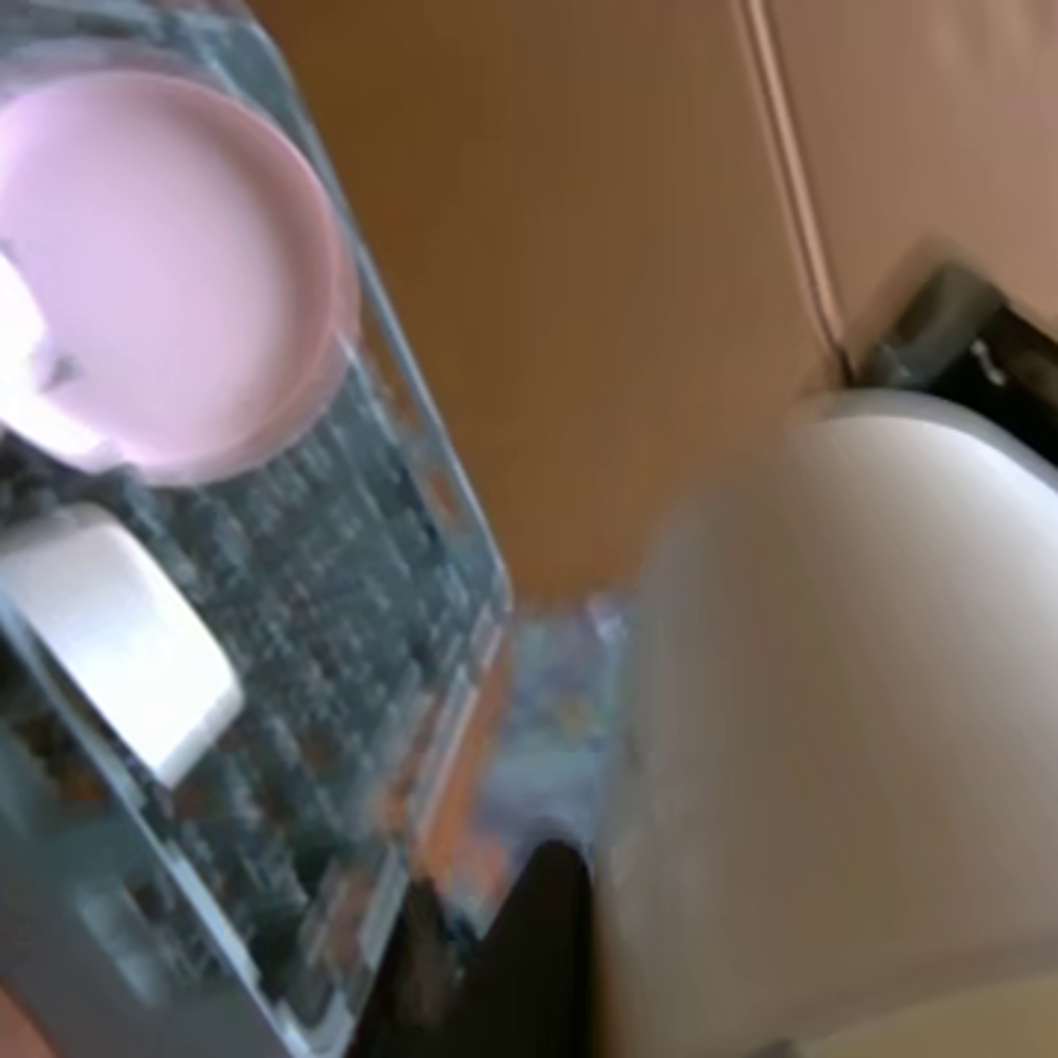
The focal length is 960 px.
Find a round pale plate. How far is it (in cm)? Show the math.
Location: (145, 195)
Opposite edges: (86, 71), (217, 476)
Size in the image = sqrt((217 - 86)^2 + (476 - 71)^2) = 426 px
Actual size ≈ 19.3 cm
Distance from the camera = focal length * actual size / size in the image = 960 * 19.3 / 426 = 43.5 cm
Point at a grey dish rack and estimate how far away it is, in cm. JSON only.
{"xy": [171, 912], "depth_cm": 39.3}
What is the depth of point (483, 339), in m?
0.935
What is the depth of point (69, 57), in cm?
50.4
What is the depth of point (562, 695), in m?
1.096
